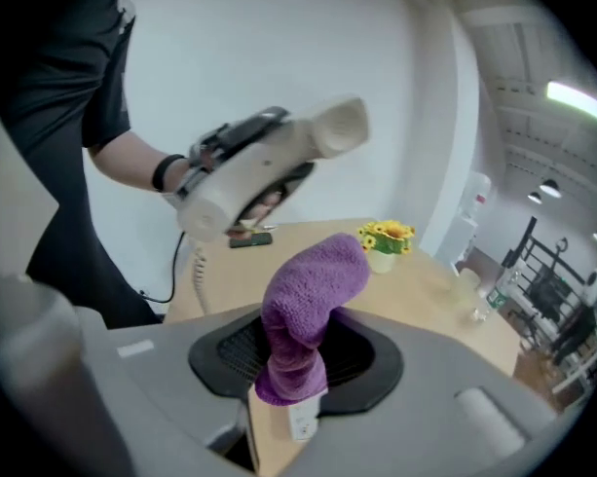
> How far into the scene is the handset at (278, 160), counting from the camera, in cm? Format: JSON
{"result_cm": 12.9}
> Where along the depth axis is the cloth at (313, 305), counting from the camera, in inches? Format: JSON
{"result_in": 3.2}
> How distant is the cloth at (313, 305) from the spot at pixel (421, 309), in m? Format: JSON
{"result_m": 0.462}
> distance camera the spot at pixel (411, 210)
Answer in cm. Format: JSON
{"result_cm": 90.4}
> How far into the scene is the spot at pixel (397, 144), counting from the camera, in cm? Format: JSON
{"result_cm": 71.9}
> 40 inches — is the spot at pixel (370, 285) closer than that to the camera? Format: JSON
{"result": true}
